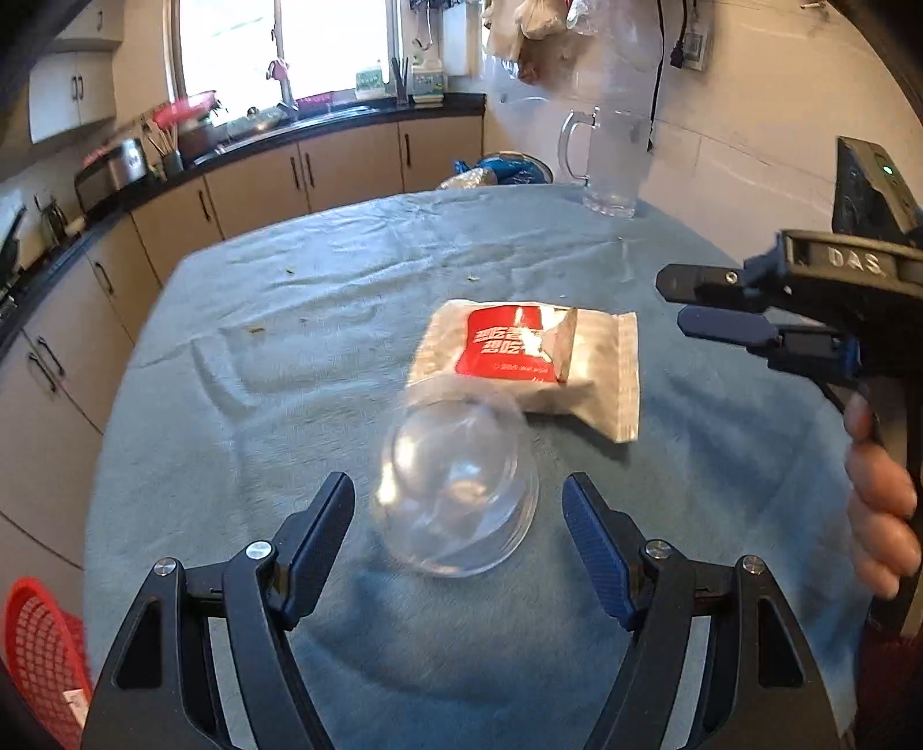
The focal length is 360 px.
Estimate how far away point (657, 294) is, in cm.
27.3
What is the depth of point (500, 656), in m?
0.107
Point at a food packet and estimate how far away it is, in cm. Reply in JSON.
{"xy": [559, 360], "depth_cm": 16.2}
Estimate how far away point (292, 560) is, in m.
0.070
